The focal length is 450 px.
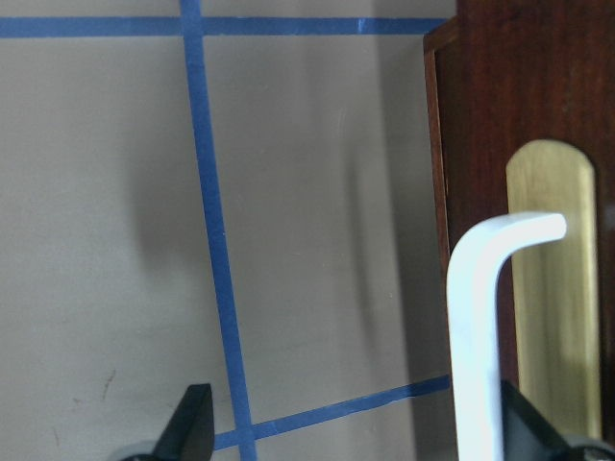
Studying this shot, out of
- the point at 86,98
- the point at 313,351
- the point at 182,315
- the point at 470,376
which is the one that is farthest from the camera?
the point at 313,351

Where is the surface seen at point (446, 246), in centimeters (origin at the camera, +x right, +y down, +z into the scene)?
(8.9, 0.9, 29.3)

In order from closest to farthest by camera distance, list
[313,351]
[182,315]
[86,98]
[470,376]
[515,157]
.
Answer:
[470,376]
[515,157]
[86,98]
[182,315]
[313,351]

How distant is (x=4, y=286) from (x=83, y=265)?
3.9 cm

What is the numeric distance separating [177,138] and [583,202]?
197mm

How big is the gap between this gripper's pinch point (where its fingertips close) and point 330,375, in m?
0.13

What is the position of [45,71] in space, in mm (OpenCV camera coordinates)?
(-134, -81, 224)

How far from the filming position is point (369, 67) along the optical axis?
0.28 metres

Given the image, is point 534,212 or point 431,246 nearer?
point 534,212

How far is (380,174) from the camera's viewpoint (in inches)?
11.18

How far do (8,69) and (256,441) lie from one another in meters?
0.25

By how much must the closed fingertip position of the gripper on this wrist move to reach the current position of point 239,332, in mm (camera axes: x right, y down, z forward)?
(-55, 3, 107)

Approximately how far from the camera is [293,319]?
276 mm

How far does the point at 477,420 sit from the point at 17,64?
0.26m

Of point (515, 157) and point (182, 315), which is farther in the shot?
point (182, 315)

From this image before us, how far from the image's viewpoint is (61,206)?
23.3 cm

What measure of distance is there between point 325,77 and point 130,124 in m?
0.12

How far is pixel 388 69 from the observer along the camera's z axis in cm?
27.9

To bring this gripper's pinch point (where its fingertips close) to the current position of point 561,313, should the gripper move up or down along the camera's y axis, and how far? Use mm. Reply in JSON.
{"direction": "up", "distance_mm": 31}

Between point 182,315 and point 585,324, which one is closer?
point 585,324

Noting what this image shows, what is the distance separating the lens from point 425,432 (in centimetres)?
31.3

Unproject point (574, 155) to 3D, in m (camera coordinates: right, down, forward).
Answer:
(0.081, -0.024, 0.137)

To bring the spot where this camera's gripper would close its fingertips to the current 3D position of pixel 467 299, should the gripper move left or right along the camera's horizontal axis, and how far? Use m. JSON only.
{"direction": "right", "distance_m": 0.035}

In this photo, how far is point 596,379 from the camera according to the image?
0.14 m

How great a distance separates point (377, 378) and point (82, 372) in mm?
179

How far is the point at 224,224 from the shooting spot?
0.26m

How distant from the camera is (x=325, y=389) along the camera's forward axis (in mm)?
287
